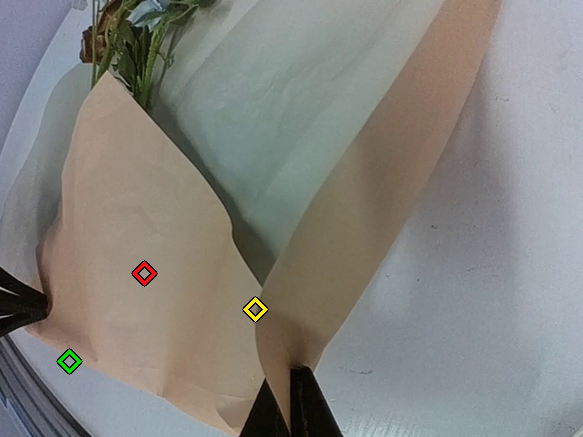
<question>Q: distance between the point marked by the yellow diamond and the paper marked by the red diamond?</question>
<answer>8.3 cm.</answer>
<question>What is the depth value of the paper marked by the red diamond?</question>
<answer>19.4 cm.</answer>
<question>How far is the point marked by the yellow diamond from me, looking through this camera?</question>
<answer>16.3 cm.</answer>
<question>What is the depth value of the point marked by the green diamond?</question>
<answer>22.8 cm.</answer>
